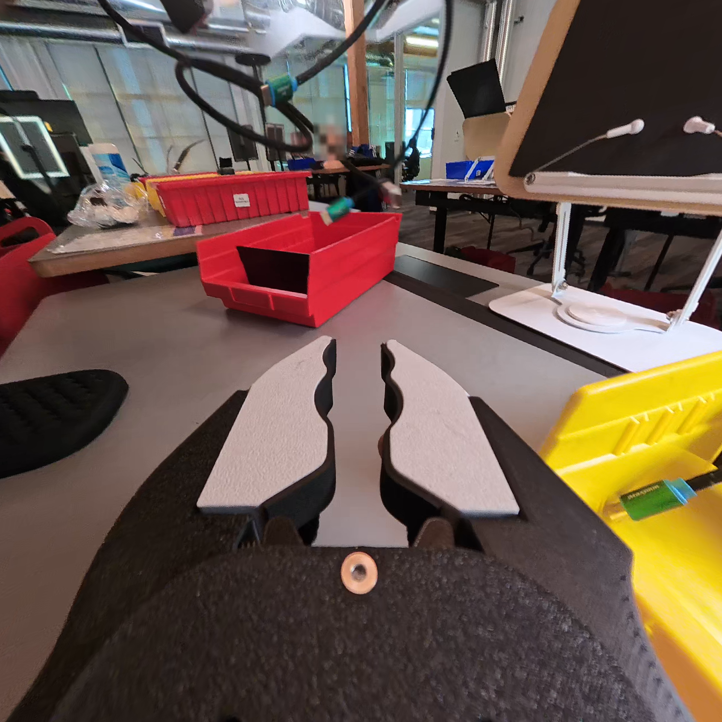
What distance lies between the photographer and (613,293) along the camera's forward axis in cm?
151.2

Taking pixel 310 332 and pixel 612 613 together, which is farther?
pixel 310 332

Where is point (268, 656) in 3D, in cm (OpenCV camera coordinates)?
(-1.2, 4.0, 4.1)

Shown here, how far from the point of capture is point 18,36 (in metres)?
4.154

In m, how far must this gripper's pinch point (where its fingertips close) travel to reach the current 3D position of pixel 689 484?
0.198

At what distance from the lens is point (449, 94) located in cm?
428.0

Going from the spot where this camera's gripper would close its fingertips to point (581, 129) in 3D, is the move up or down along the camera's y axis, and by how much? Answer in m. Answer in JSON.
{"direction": "up", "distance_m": 0.236}

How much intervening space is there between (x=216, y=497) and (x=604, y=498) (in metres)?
0.225

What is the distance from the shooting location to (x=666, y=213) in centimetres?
118.3

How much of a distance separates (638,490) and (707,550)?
0.142 ft

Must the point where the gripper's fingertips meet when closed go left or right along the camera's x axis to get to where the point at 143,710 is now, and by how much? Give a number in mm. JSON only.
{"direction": "left", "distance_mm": 25}

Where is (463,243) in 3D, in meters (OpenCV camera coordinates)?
(1.189, -1.363, 3.502)

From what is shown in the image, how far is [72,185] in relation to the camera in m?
2.122

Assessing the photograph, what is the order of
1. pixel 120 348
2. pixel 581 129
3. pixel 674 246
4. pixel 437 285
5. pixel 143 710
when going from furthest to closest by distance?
pixel 674 246 → pixel 437 285 → pixel 120 348 → pixel 581 129 → pixel 143 710

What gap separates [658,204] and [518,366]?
0.603ft

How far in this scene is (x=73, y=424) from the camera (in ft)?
0.854

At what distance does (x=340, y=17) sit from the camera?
166.96 inches

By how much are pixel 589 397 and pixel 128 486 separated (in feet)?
0.995

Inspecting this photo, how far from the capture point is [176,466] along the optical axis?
7.1cm

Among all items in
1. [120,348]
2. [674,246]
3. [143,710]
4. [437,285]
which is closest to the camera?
[143,710]

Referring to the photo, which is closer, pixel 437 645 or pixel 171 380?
pixel 437 645

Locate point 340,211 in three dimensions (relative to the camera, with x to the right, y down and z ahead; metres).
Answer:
(-0.032, -0.228, 0.461)

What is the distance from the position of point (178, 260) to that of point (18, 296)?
30.0 cm

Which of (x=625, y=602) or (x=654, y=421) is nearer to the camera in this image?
(x=625, y=602)

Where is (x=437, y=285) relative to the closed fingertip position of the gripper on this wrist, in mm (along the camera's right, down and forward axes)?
(135, -125, 386)

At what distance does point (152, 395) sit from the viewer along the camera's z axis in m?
0.318

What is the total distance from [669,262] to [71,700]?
12.452 feet
